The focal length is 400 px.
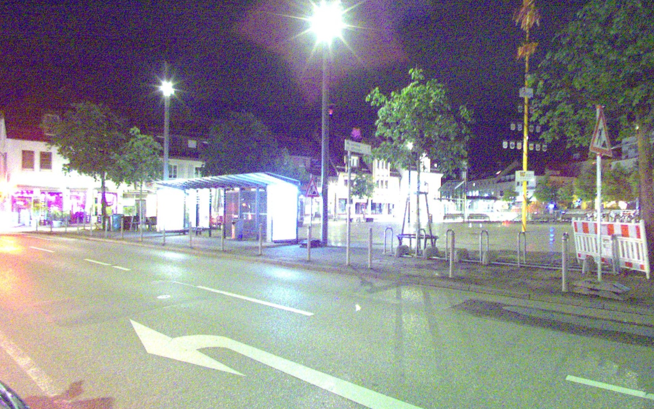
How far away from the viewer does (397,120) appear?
11.6 meters

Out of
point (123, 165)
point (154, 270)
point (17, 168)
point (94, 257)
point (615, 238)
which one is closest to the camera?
point (615, 238)

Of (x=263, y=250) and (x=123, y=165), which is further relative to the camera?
(x=123, y=165)

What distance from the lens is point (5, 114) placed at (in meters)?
33.6

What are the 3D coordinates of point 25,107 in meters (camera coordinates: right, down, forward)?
(-26.28, -8.21, 35.10)

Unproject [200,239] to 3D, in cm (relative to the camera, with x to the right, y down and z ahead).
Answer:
(-579, 156, 1833)

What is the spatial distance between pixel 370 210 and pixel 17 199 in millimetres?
39800

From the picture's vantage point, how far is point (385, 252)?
1149 centimetres

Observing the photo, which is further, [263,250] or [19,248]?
[19,248]

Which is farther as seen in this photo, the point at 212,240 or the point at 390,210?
the point at 390,210

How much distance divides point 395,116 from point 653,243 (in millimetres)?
6302

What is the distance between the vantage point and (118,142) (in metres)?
26.2

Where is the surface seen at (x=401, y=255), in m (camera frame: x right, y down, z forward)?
(2.11, 1.40, 11.24)

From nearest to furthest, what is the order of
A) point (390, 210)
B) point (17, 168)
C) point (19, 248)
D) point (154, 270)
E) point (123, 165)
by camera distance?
point (154, 270), point (19, 248), point (123, 165), point (17, 168), point (390, 210)

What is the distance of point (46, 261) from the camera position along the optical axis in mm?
11346

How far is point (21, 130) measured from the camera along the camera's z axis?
33216 millimetres

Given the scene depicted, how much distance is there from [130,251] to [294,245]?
19.2 feet

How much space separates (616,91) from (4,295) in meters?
12.1

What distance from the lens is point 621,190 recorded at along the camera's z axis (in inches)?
2347

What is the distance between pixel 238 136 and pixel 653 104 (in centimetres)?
2878

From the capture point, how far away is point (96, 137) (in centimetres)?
2734

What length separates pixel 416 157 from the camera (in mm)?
11870

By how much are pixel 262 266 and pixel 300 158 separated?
134 feet
